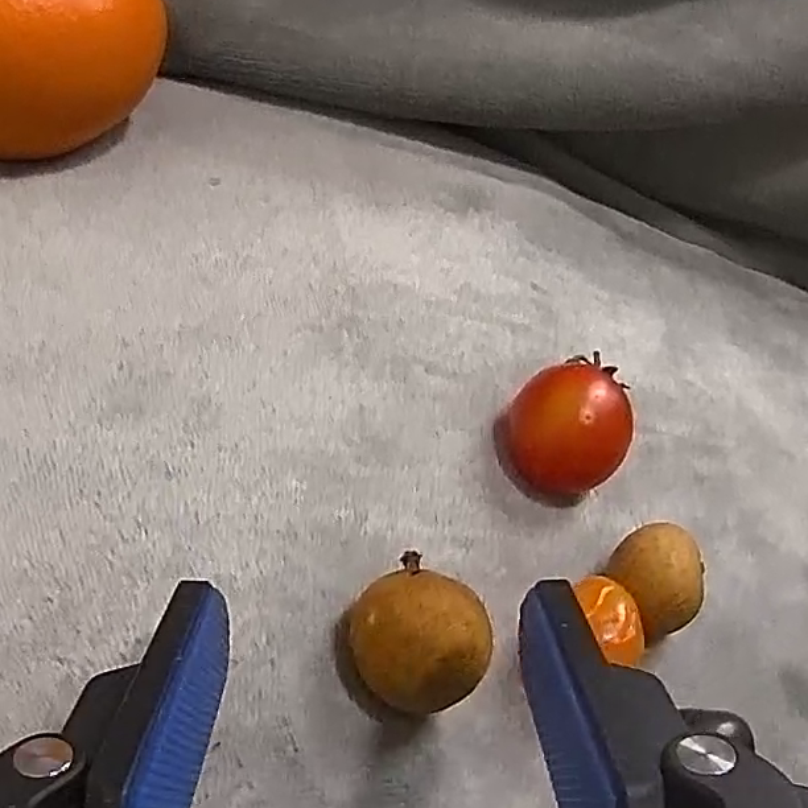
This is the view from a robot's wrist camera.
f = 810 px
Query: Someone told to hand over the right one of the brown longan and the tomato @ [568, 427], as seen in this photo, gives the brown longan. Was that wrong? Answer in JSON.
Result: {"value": "yes"}
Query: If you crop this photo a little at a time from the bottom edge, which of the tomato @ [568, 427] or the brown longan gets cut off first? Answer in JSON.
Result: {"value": "the brown longan"}
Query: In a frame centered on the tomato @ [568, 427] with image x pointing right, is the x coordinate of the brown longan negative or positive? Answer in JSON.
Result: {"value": "negative"}
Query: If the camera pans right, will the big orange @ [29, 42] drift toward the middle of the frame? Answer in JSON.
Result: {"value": "no"}
